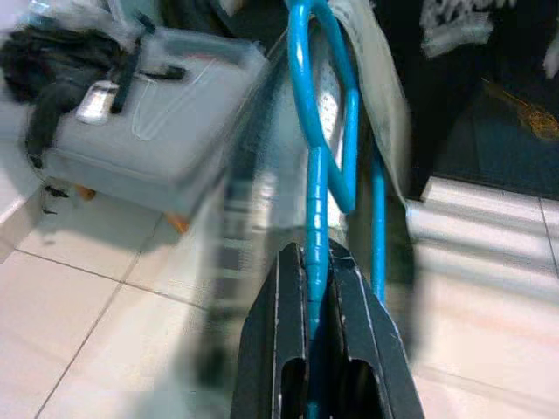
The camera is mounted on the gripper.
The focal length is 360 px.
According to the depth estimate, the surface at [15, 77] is 79.9 centimeters from the camera.
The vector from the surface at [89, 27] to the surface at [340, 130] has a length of 91.8 centimeters.
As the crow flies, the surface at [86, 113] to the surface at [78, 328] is 51.0 centimeters.
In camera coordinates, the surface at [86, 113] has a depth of 82.2 centimeters.
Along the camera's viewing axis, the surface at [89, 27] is 83.1 centimeters out.
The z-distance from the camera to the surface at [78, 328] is 85.5 centimeters.
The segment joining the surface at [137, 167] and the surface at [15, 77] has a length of 34.3 centimeters.
